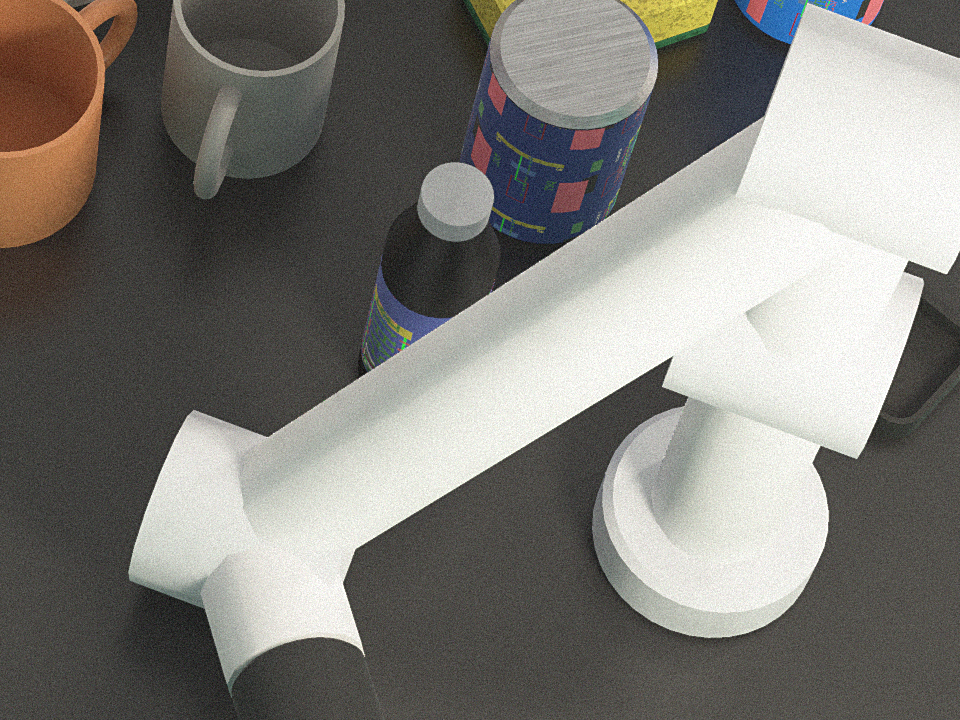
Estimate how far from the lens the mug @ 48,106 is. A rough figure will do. 1.8 metres
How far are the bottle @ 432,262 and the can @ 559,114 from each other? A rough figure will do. 0.1 metres
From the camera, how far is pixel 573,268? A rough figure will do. 1.5 metres
